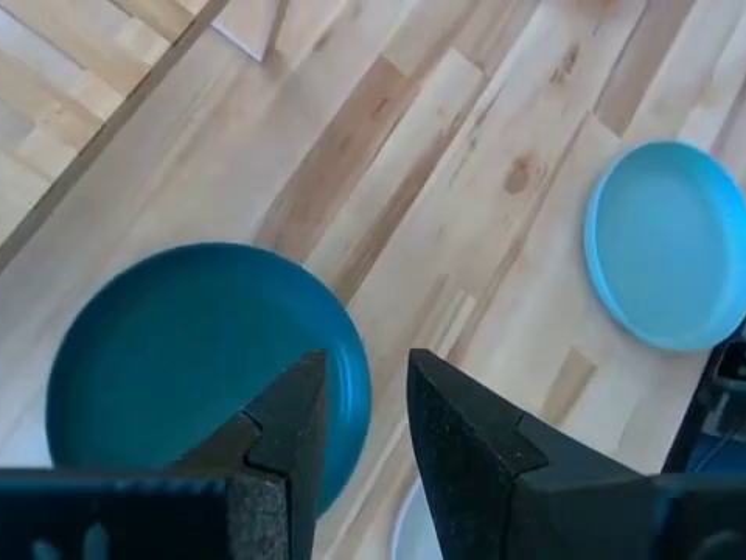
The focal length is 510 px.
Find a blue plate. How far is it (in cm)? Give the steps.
Location: (672, 248)
Opposite edges: (626, 156), (718, 341)
Span in the image = sqrt((718 - 626)^2 + (341 - 156)^2) = 207 px
True span ≈ 18.6 cm
Depth = focal length * true span / span in the image = 510 * 18.6 / 207 = 45.8 cm
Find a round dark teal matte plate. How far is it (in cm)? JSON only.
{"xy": [202, 321], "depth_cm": 33.5}
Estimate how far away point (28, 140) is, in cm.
17.1
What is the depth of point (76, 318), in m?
0.292
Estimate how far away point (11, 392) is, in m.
0.310
